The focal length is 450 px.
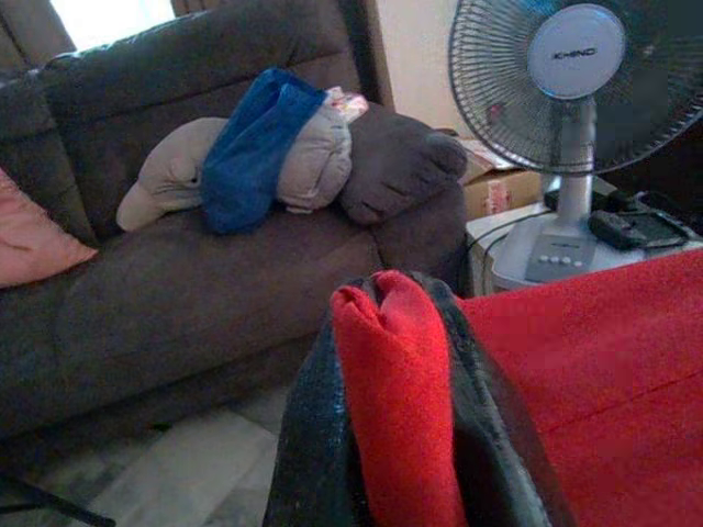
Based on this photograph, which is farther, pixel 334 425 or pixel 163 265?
pixel 163 265

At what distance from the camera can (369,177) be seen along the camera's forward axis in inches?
34.95

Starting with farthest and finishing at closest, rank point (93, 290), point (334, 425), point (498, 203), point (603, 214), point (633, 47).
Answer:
point (498, 203) → point (93, 290) → point (603, 214) → point (633, 47) → point (334, 425)

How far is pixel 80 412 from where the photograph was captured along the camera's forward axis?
2.908ft

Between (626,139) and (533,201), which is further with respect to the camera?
(533,201)

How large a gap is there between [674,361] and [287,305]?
2.741 ft

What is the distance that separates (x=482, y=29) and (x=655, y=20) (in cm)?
19.6

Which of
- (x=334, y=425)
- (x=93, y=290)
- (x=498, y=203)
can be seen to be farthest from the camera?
(x=498, y=203)

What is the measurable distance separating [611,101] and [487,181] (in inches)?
18.39

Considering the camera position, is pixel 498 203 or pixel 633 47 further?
pixel 498 203

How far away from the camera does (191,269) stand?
0.902 metres

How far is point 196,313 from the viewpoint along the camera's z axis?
0.870 meters

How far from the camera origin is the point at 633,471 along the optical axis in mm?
86

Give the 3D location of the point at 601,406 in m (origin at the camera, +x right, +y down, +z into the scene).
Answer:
(0.050, 0.029, 0.090)

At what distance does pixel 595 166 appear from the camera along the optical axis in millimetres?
619

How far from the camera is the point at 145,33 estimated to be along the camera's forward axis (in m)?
1.195

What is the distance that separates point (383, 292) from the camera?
77 mm

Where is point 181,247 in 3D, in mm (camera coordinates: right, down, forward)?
(-375, -35, 950)

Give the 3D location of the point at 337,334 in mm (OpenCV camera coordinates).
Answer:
(-3, 11, 66)

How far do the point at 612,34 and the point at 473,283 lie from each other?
61.2 centimetres

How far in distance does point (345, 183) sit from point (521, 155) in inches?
15.35

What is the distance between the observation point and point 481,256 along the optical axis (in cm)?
93.6

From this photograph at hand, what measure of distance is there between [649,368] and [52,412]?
1.045 m
